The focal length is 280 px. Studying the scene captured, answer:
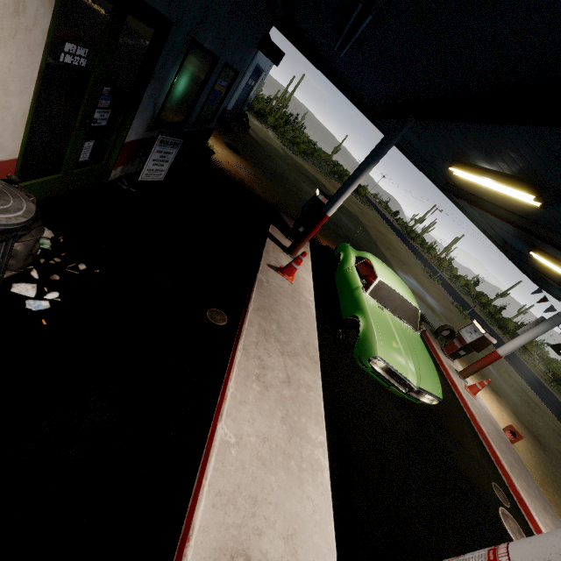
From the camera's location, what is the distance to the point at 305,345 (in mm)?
4750

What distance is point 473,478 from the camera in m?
5.65

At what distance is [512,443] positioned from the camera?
27.1 ft

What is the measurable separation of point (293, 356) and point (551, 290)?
12056 mm

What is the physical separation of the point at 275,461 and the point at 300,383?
3.98 feet

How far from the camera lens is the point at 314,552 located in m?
2.52

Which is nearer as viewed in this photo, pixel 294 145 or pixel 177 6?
pixel 177 6

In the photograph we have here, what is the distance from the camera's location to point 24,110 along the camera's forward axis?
249 centimetres

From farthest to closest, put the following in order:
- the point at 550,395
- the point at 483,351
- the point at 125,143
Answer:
the point at 550,395 → the point at 483,351 → the point at 125,143

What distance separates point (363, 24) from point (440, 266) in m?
48.4

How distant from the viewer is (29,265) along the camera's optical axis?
2.91m

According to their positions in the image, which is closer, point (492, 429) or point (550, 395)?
point (492, 429)

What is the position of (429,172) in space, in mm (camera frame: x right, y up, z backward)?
(5078, 3700, -9586)

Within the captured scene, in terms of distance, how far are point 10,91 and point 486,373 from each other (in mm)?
16604

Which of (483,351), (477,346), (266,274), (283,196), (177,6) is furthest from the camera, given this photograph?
(483,351)

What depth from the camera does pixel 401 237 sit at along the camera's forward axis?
42.1 metres

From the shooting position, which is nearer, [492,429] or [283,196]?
[492,429]

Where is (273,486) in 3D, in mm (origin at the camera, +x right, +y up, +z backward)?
(-63, -1989, -2703)

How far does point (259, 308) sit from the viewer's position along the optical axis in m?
4.65

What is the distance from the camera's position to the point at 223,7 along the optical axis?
4.66m

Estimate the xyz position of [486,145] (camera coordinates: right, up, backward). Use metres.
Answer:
(3.44, 2.27, -4.69)

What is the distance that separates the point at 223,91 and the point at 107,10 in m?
5.68

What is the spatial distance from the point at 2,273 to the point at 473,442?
9.31 meters
